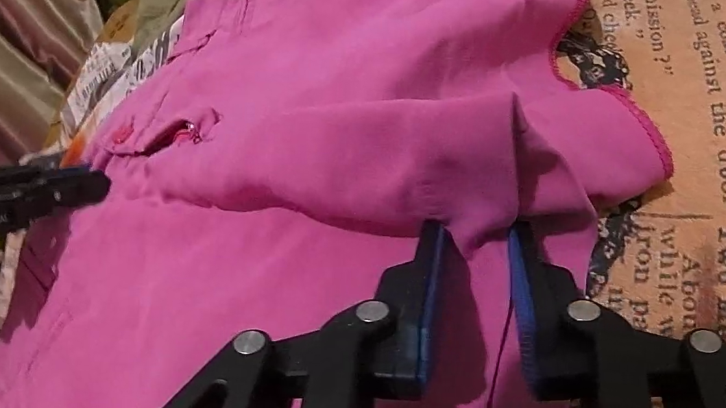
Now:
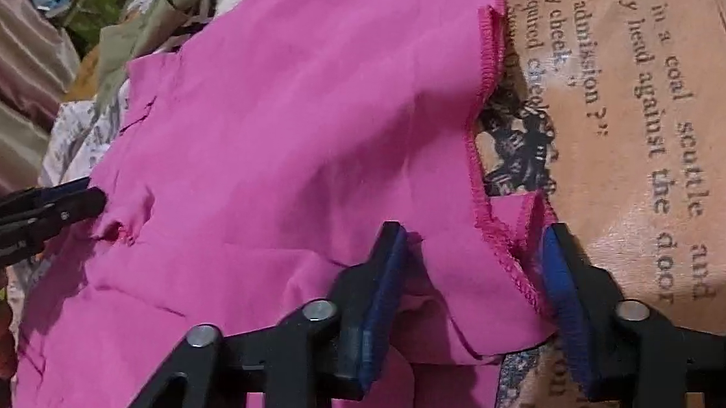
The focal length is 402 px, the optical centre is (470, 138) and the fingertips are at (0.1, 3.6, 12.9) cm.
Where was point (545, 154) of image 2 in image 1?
[621, 84]
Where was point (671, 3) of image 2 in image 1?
out of view
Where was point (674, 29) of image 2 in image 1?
[723, 2]
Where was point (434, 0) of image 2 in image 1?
out of view
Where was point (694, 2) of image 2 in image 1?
out of view
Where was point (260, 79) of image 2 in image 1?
[338, 15]
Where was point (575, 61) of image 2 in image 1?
[643, 19]
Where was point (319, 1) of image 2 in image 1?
out of view
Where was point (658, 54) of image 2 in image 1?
[711, 19]
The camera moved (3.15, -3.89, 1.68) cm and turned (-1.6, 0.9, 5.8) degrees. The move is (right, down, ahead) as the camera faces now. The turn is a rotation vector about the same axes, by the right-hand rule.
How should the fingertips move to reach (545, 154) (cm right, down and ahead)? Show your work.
Same point in image 1: (621, 84)
Lens distortion: small
Without the rotation = (621, 84) rotated by (1.6, -0.9, -5.8) degrees = (608, 58)
Shift in y = 58 − 154 = -96 px
Pixels from centre = 58 − 138 = -80 px
Depth = (focal length × move down − pixels from centre × move ahead) / shift = (402 × (-3.89) − (-80) × 1.68) / (-96) = (-1563.78 − (-134.4)) / (-96) = -1429.38 / (-96) = 14.9 cm
Right of the camera = (x − centre x) × depth / focal length = (545 − 470) × 14.9 / 402 = 2.8 cm
Down from the camera = (y − centre y) × depth / focal length = (154 − 138) × 14.9 / 402 = 0.6 cm
Offset = (right, down, depth) − fingertips = (2.8, 0.6, 14.9) − (0.1, 3.6, 12.9) = (2.7, -3.0, 2.0) cm
Would the fingertips close on that exact spot? no
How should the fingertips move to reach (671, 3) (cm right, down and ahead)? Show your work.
Same point in image 1: out of view, so can't triangulate
Estimated depth ≈ 14.4 cm
Right of the camera ≈ 8.3 cm
Down from the camera ≈ -5.6 cm
Offset = (right, down, depth) − fingertips = (8.3, -5.6, 14.4) − (0.1, 3.6, 12.9) = (8.2, -9.2, 1.5) cm
Would the fingertips close on that exact spot? no
